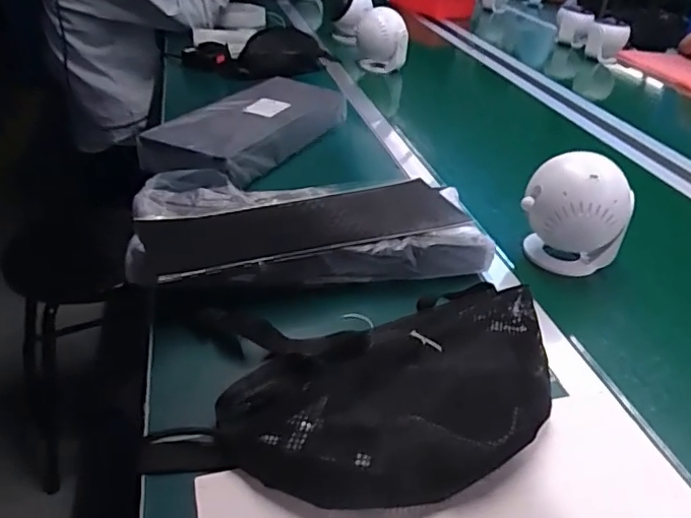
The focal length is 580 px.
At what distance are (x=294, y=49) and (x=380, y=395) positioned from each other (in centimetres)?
104.0

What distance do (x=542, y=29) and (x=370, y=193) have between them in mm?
2025

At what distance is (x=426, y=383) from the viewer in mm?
431

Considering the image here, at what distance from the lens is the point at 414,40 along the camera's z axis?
6.785 feet

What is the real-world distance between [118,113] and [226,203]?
40.94 inches

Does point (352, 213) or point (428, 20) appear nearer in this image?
point (352, 213)

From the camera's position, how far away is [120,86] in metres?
1.514

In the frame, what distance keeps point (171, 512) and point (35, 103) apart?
152.2 cm

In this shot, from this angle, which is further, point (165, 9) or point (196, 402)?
point (165, 9)

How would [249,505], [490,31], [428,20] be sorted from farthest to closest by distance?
[490,31] > [428,20] > [249,505]

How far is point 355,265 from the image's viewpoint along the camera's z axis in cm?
59.1

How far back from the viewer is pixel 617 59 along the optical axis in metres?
1.730

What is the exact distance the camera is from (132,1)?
4.558 feet

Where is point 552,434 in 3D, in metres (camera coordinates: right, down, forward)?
(0.168, 0.143, 0.458)

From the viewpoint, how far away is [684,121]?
5.858 ft

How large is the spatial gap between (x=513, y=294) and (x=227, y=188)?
1.170 ft

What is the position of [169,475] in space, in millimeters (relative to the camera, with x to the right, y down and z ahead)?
(-121, 150, 409)

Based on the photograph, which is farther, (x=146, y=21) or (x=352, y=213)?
(x=146, y=21)

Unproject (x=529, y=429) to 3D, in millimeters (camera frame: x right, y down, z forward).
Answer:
(140, 129, 428)

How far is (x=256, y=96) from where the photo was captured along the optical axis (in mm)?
944

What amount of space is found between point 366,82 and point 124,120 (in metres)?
0.651

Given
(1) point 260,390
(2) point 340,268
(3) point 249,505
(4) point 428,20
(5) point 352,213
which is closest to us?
(3) point 249,505

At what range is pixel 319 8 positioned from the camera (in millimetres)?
2126
